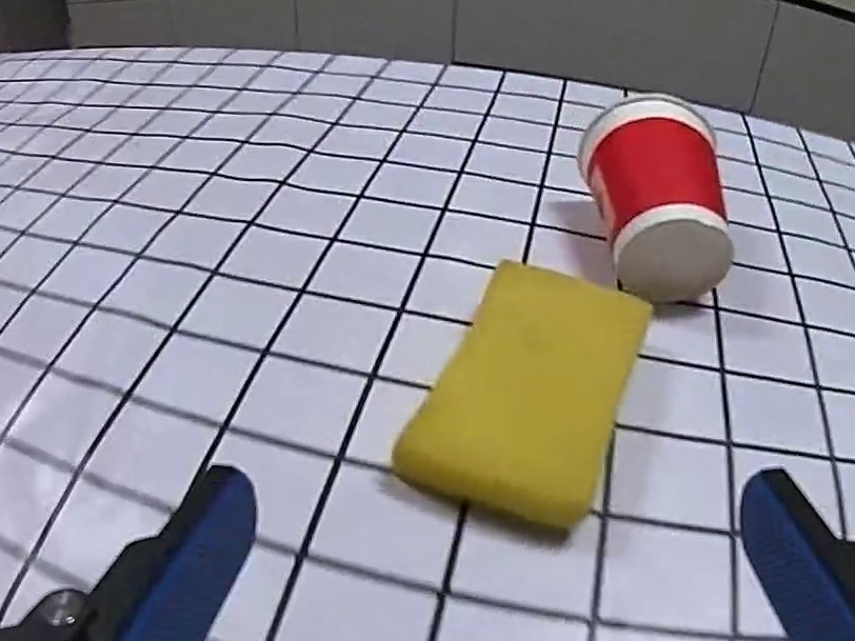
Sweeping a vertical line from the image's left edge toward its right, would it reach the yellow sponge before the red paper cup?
yes
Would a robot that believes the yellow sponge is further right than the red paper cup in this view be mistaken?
yes
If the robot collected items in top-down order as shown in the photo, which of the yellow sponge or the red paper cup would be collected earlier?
the red paper cup
